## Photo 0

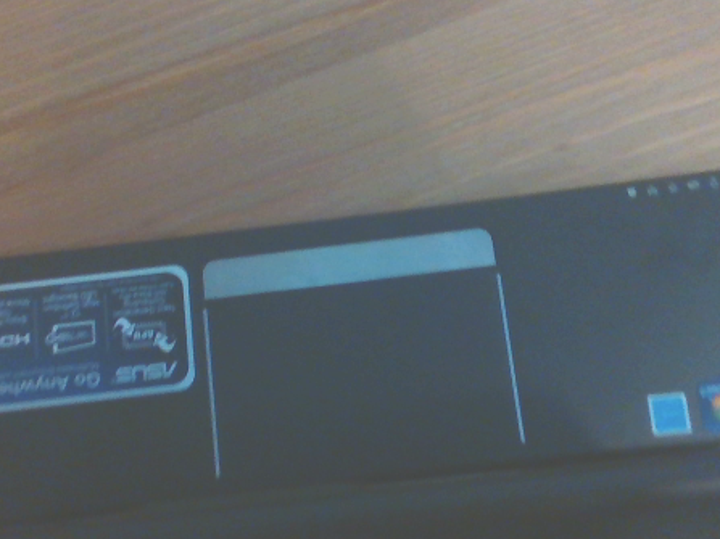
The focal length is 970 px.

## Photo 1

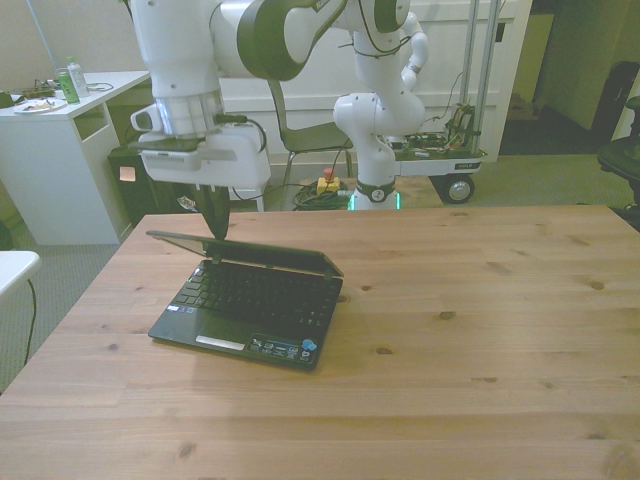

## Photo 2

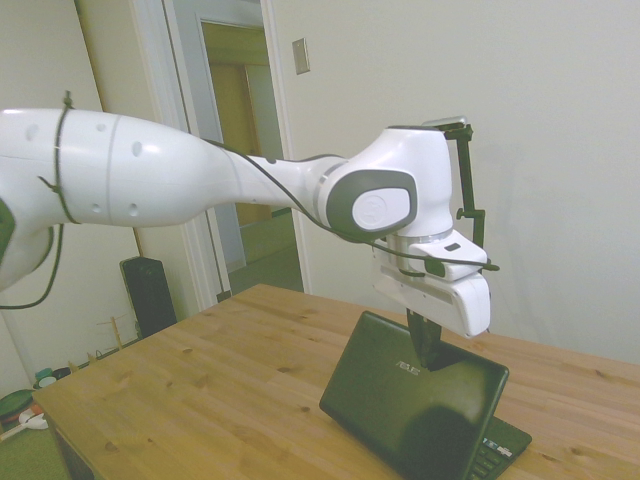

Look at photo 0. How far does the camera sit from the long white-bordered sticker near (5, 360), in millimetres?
274mm

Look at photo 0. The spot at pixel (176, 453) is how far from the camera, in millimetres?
268mm

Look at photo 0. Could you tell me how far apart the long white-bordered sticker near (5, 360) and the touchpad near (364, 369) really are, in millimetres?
102mm

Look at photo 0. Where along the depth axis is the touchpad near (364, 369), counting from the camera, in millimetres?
273mm

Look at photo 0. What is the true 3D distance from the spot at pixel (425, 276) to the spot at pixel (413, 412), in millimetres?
40mm

